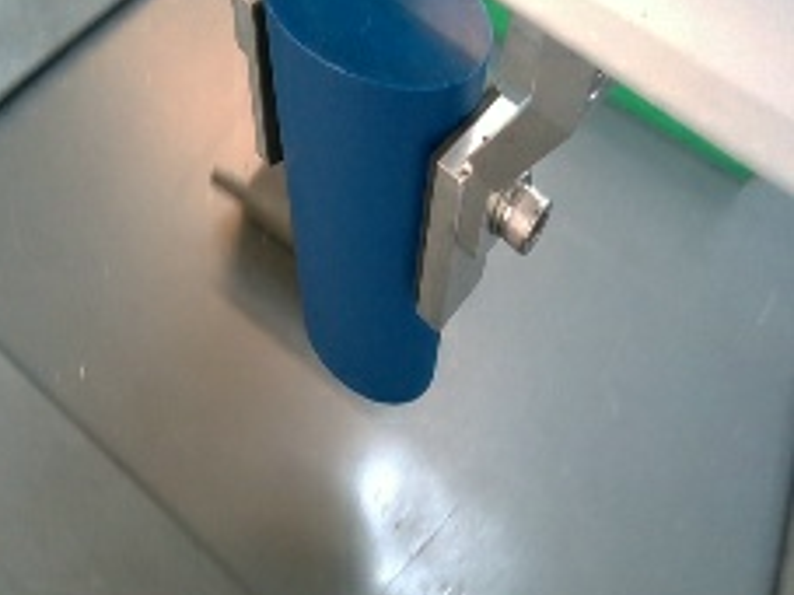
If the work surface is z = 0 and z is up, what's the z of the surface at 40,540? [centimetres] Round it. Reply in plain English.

Relative to the work surface, the height of the surface at 40,540 is 5 cm.

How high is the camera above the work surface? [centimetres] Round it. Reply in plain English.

The camera is 27 cm above the work surface.

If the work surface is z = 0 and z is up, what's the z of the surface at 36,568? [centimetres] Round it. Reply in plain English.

The surface at 36,568 is 5 cm above the work surface.

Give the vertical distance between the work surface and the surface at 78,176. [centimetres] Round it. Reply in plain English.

Measured up from the work surface, the surface at 78,176 is at 0 cm.

